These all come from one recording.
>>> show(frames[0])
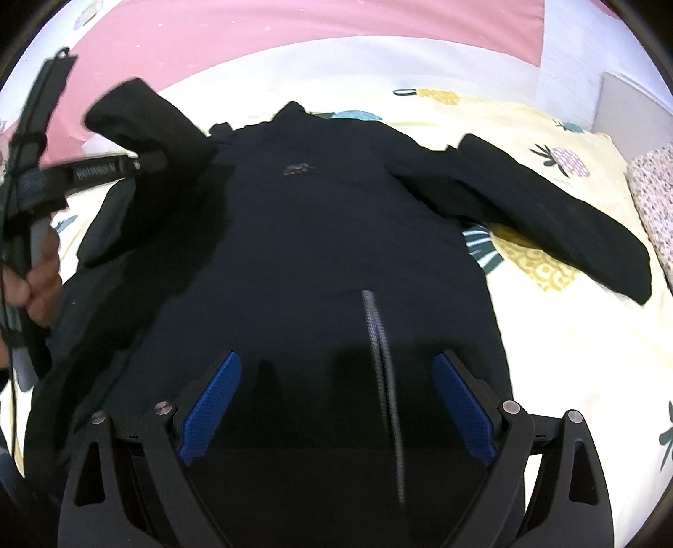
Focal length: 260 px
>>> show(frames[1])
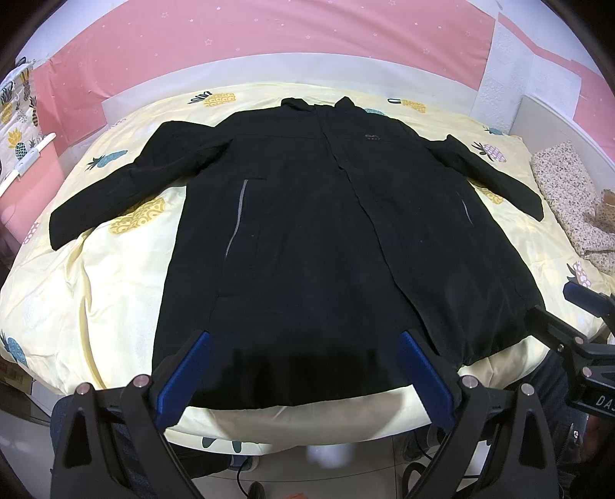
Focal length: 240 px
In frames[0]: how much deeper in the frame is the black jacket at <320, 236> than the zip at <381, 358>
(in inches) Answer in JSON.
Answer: {"answer_in": 2.8}
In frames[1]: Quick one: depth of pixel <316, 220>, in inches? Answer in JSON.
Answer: {"answer_in": 10.5}
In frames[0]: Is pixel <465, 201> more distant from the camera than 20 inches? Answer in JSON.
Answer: {"answer": false}
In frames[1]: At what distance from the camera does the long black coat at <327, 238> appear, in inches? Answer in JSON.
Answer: {"answer_in": 9.9}
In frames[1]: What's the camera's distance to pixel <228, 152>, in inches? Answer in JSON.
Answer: {"answer_in": 14.8}
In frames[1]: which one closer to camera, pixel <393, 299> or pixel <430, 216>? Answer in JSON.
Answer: {"answer": "pixel <393, 299>"}
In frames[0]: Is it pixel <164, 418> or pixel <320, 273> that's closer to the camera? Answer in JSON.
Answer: {"answer": "pixel <164, 418>"}
